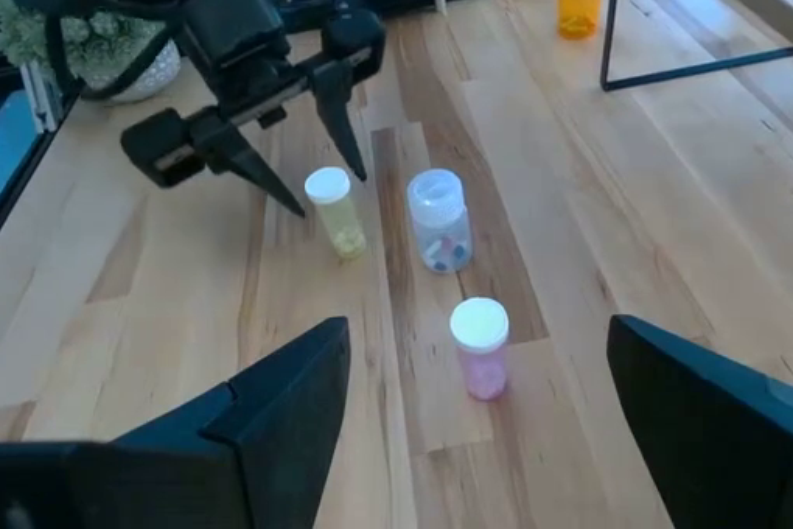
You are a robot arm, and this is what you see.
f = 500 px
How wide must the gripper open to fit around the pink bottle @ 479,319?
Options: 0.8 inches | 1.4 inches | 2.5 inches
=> 0.8 inches
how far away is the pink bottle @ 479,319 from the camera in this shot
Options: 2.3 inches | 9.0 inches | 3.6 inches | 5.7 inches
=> 9.0 inches
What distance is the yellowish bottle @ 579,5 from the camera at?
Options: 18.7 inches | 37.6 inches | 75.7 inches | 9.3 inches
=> 18.7 inches
